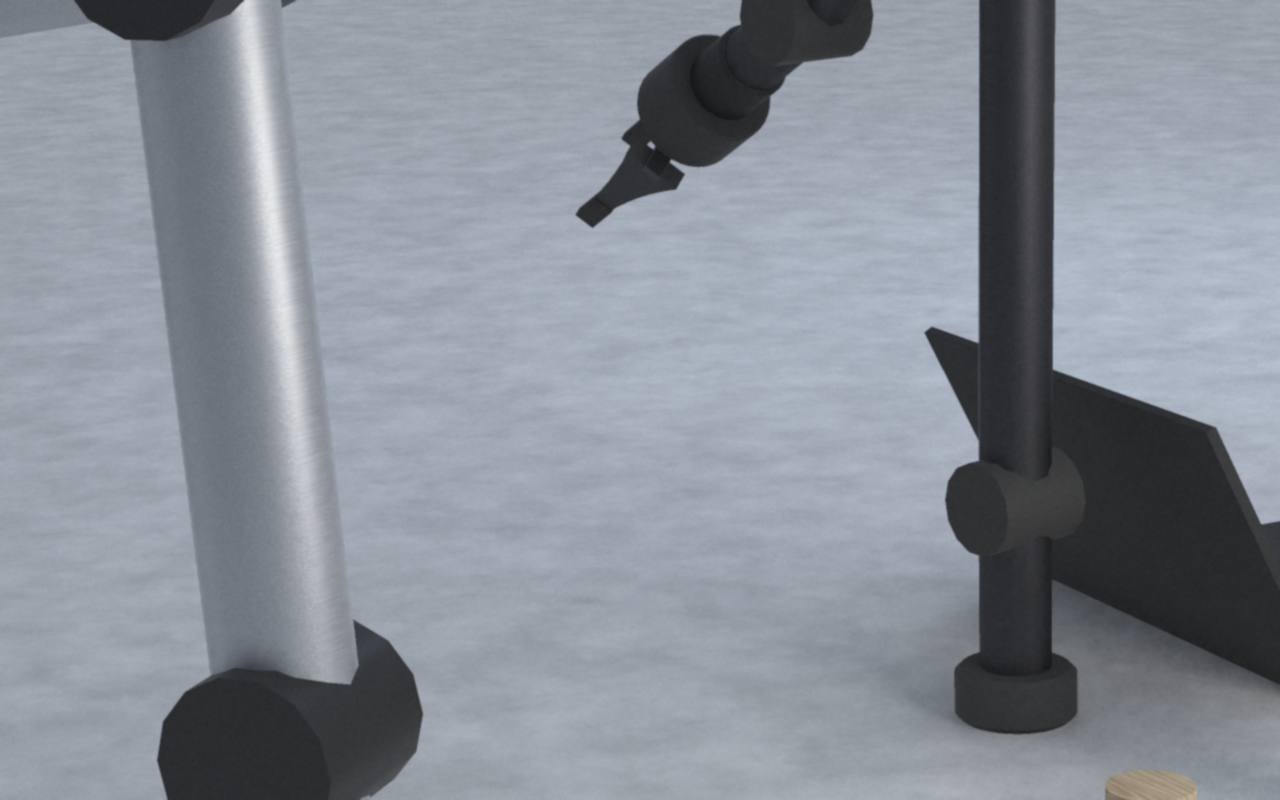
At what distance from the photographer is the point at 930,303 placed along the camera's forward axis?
336.9 centimetres

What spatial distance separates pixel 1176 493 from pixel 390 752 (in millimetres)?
632

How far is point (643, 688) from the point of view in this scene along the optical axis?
2166 millimetres

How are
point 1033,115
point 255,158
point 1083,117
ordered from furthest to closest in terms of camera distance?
point 1083,117
point 1033,115
point 255,158

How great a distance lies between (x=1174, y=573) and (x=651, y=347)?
1.103 meters

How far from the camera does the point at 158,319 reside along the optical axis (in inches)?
134.47

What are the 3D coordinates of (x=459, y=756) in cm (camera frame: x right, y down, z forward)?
(-11.7, 23.0, 204.6)

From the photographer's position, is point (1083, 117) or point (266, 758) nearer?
point (266, 758)

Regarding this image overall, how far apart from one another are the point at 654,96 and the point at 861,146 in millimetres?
2196

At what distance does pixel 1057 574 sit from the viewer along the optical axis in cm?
237.1

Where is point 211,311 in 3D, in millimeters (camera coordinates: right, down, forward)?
(-219, -45, 1619)

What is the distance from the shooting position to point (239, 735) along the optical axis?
1.652 meters

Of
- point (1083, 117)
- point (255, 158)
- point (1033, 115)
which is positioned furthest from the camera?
point (1083, 117)

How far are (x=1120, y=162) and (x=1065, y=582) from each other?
6.321ft

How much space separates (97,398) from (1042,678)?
1292 millimetres

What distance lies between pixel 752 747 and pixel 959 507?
0.672ft

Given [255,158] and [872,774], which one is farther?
[872,774]

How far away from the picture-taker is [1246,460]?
270.1 centimetres

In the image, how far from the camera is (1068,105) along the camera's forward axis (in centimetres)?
472.0

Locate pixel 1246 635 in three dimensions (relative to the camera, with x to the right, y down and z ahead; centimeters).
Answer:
(40.8, 15.8, 213.2)

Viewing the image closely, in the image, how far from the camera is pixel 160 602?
2398 mm

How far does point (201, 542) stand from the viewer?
1661 millimetres
